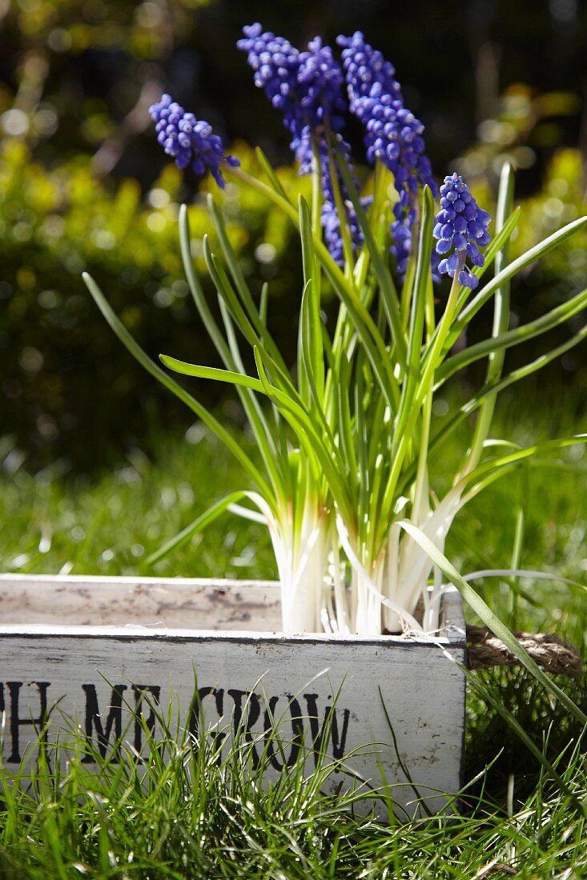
- lens-to-green leaf near (175,386) distance: 47.9 cm
- the grape hyacinth near (387,134) depth value: 44.5 cm
- the twine z distance from camera: 45.6 cm
